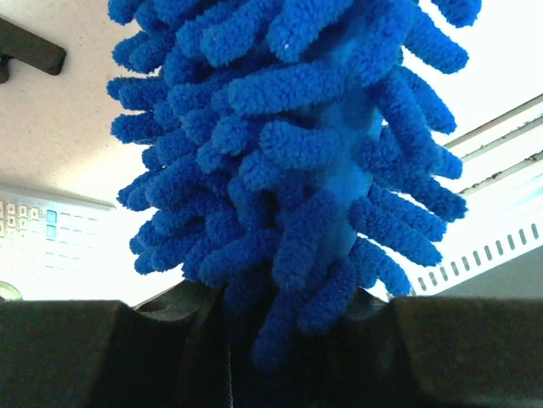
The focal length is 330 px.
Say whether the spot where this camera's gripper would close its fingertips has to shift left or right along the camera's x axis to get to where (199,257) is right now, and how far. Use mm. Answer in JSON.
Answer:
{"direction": "left", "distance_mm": 17}

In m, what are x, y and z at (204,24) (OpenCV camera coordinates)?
(-0.016, -0.042, 0.077)

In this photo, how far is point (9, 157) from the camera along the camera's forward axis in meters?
0.26

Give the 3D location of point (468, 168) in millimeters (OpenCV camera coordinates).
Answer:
(167, -30, 281)

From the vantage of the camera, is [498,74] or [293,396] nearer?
[293,396]

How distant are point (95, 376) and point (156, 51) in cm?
8.2

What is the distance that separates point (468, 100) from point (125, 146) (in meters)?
0.28

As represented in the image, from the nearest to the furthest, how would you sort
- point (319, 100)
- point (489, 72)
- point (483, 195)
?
point (319, 100), point (489, 72), point (483, 195)

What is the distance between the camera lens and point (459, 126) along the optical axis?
0.27m

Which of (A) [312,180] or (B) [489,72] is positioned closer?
(A) [312,180]

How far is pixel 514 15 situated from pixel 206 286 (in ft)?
0.97

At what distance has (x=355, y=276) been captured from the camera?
8.1 centimetres

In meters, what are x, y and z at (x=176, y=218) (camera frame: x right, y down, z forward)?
(-0.025, 0.004, 0.089)

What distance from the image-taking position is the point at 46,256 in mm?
277

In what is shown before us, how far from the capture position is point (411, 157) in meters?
0.07

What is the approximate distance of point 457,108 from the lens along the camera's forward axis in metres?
0.26

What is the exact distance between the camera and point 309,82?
0.220 ft

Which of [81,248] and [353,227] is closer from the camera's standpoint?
[353,227]

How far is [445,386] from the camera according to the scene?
0.03 metres

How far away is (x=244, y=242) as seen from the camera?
0.08 m

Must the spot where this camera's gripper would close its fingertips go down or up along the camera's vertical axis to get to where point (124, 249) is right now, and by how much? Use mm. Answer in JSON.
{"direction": "down", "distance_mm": 22}

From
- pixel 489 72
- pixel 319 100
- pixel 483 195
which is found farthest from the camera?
pixel 483 195

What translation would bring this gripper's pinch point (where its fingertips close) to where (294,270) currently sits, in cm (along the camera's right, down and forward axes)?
(0.7, -0.3, -7.7)

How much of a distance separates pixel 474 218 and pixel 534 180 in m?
0.06

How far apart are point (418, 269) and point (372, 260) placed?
24.9 centimetres

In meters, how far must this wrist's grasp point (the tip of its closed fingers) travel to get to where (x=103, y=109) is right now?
0.19

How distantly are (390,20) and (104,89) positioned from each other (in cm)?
24.1
